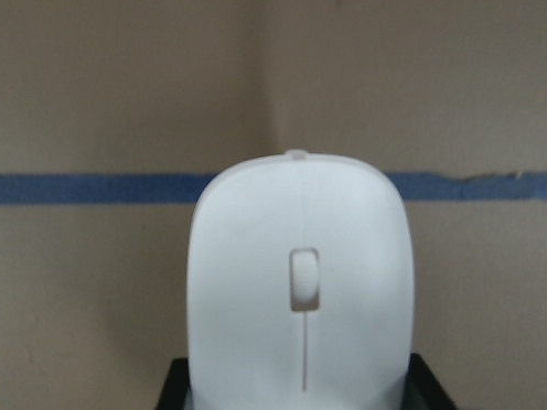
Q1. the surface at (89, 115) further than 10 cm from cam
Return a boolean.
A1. true

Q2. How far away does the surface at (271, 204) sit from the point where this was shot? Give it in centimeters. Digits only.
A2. 12.6

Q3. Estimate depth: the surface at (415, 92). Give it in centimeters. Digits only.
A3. 16.2

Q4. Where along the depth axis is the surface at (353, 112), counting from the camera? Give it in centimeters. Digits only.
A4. 16.2

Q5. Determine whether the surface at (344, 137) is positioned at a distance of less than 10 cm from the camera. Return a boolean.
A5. false

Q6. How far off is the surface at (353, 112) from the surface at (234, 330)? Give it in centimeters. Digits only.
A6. 7.7

